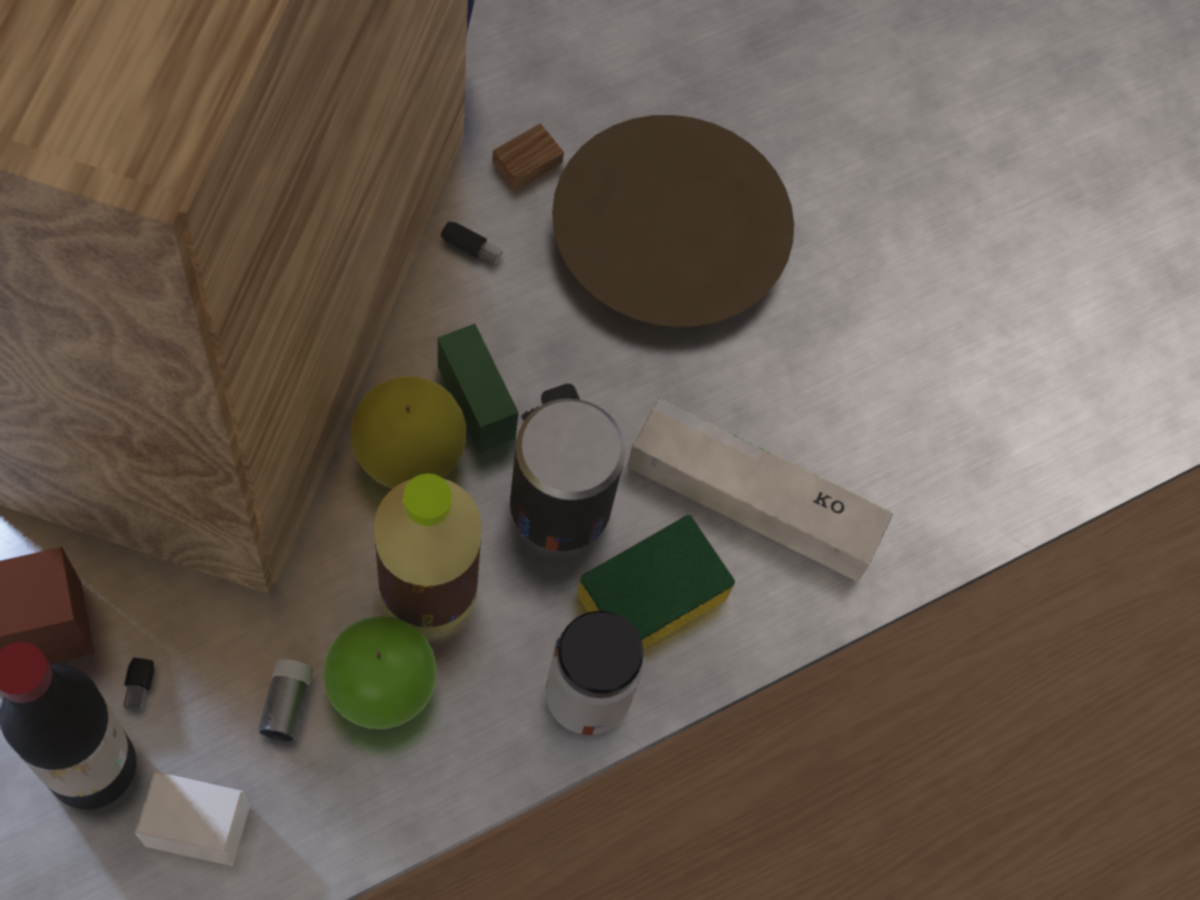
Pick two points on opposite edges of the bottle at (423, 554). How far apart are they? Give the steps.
Physical span ≈ 6.6 cm
Opposite edges: (376, 554), (479, 554)
Apparent span = 479 − 376 = 103 px
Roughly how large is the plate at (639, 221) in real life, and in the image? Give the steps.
Physical span ≈ 18.6 cm
Opposite edges: (553, 221), (793, 221)
Apparent span = 793 − 553 = 240 px
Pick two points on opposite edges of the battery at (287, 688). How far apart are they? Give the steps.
Physical span ≈ 5.3 cm
Opposite edges: (275, 738), (295, 661)
Apparent span = √((295 − 275)² + (738 − 661)²) = 80 px
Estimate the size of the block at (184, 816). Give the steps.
Physical span ≈ 6.5 cm
Opposite edges: (143, 807), (242, 829)
Apparent span = √((242 − 143)² + (829 − 807)²) = 101 px
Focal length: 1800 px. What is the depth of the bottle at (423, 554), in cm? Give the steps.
Distance from the camera = focal length × physical span / apparent span = 1800 × 6.6 / 103 = 115.3 cm
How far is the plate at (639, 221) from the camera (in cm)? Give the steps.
Distance from the camera = focal length × physical span / apparent span = 1800 × 18.6 / 240 = 139.5 cm
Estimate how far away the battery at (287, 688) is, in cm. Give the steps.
Distance from the camera = focal length × physical span / apparent span = 1800 × 5.3 / 80 = 119.2 cm
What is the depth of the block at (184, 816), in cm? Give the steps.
Distance from the camera = focal length × physical span / apparent span = 1800 × 6.5 / 101 = 115.8 cm
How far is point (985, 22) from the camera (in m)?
1.51
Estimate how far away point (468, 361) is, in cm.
129.4
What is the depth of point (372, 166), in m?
1.14
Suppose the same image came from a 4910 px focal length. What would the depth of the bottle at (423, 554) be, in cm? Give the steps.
Distance from the camera = focal length × physical span / apparent span = 4910 × 6.6 / 103 = 314.6 cm
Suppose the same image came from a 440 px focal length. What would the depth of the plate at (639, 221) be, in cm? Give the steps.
Distance from the camera = focal length × physical span / apparent span = 440 × 18.6 / 240 = 34.1 cm
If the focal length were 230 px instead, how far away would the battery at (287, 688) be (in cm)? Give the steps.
Distance from the camera = focal length × physical span / apparent span = 230 × 5.3 / 80 = 15.2 cm
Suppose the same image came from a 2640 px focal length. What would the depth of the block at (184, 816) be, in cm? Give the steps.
Distance from the camera = focal length × physical span / apparent span = 2640 × 6.5 / 101 = 169.9 cm
